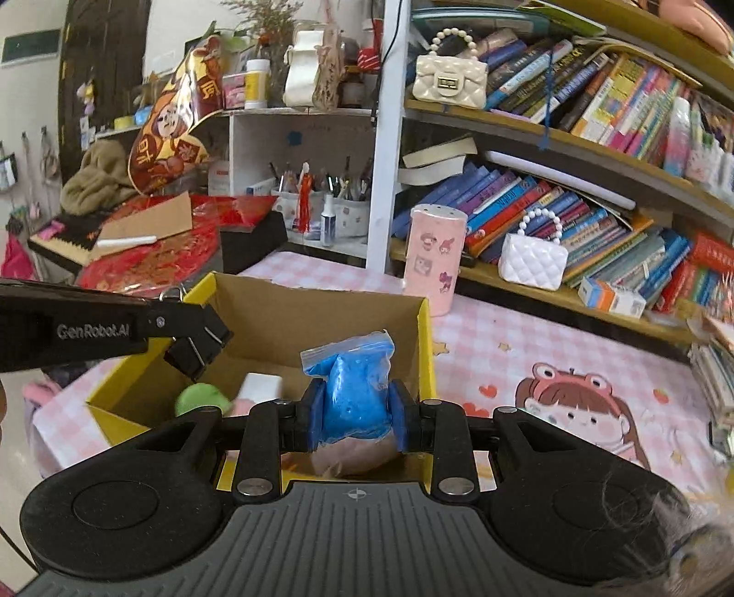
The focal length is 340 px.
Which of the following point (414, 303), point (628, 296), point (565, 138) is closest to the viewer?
point (414, 303)

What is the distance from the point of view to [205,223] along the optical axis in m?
0.669

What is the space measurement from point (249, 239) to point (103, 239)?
384mm

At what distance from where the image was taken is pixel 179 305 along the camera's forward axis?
17.7 cm

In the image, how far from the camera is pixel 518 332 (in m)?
0.511

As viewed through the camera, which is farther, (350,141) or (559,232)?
(350,141)

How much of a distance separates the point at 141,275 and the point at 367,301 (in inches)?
17.67

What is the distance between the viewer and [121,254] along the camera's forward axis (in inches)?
23.14

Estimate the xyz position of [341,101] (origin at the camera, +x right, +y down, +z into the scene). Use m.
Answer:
(-0.029, -0.416, 0.610)

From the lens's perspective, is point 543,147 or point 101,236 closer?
point 543,147

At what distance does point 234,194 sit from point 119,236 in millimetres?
308

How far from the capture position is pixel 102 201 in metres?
0.796

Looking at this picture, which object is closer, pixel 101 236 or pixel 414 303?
pixel 414 303

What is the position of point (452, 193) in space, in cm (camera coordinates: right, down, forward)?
(18.8, -21.8, 62.0)

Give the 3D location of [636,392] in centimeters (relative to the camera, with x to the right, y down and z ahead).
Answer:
(43.6, 13.4, 38.4)

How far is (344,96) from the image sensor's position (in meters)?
0.604

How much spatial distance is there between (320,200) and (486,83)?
463 mm

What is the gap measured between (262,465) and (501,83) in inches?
25.47

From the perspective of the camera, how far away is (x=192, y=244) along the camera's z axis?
0.613 metres

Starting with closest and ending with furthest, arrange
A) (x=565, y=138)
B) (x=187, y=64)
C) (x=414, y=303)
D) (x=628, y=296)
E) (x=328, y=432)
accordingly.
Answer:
(x=328, y=432) < (x=414, y=303) < (x=565, y=138) < (x=628, y=296) < (x=187, y=64)

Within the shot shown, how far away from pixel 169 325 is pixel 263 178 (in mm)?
787

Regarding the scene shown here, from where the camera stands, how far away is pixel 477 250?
2.063ft

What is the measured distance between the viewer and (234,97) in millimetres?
703
